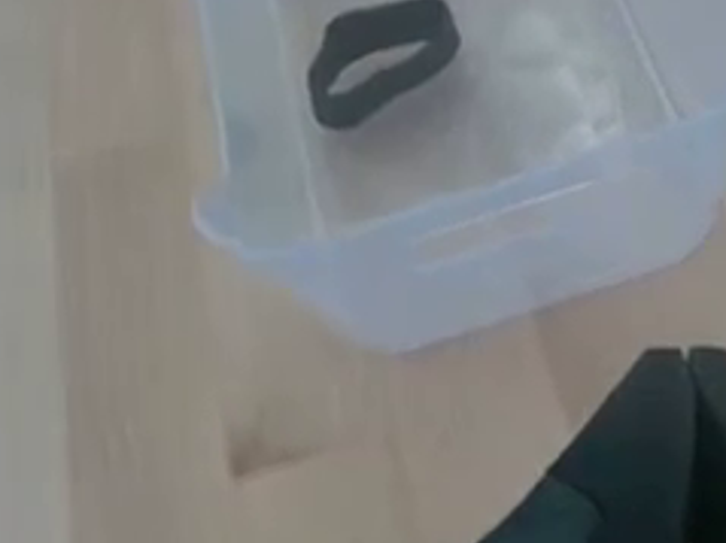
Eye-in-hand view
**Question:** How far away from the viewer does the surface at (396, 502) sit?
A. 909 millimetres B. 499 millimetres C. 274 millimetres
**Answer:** C. 274 millimetres

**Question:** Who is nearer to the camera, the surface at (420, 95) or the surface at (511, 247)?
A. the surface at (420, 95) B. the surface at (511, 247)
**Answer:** B. the surface at (511, 247)

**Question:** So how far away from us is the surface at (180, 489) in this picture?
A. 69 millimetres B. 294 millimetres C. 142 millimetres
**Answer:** B. 294 millimetres

